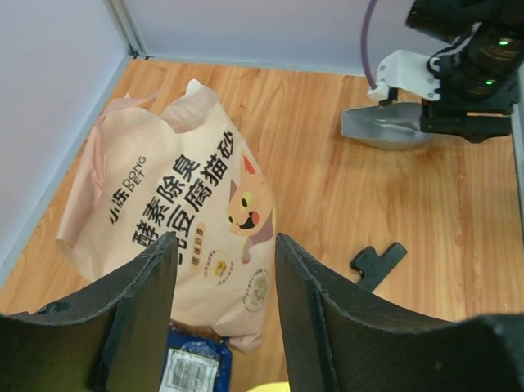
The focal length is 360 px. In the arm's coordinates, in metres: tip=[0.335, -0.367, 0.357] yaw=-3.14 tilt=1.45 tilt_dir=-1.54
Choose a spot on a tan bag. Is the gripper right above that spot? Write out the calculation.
Tan bag: pixel (162, 186)
Going straight down, the gripper lands at: (280, 358)
Offset right in the picture ~ -0.087 m
Offset up in the picture ~ 0.122 m
Picture right, in the arm's axes = (cos(yaw), sin(yaw)) = (cos(-3.14), sin(-3.14)) = (-1.000, -0.002)
Picture up, in the arm's axes = (-sin(yaw), cos(yaw)) = (0.002, -1.000)
Move = offset right * picture right + offset up * picture up = -0.087 * (-1.000, -0.002) + 0.122 * (0.002, -1.000) = (0.087, -0.122) m
Target = tip + move = (0.335, -0.367) + (0.087, -0.122) = (0.422, -0.489) m
Length of the move = sqrt(0.087**2 + (-0.122)**2) = 0.150 m
Lined up (within 0.02 m)? 0.150 >= 0.02, so no
